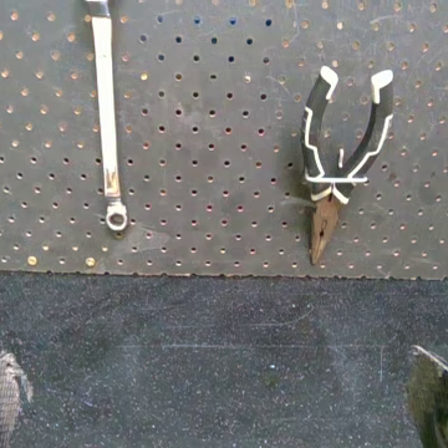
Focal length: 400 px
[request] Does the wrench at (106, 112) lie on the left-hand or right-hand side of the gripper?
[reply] left
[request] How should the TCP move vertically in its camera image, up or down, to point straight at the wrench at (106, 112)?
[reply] up
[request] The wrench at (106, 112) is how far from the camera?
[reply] 310mm
